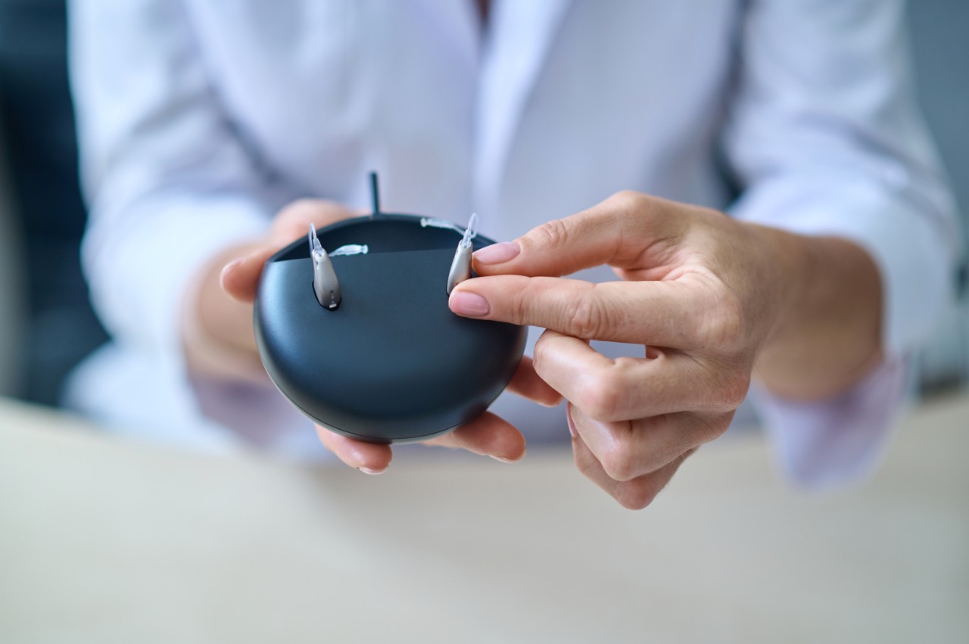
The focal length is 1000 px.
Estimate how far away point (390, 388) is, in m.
0.316
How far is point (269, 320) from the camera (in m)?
0.332
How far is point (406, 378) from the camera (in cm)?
31.7
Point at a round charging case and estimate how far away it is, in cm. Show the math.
Location: (381, 333)
Edge pixels: (260, 281), (503, 387)
Span in pixels = √((503 - 260)² + (387 - 281)²) = 265 px
True span ≈ 8.6 cm
Depth = focal length · true span / span in pixels = 1000 · 8.6 / 265 = 32.5 cm
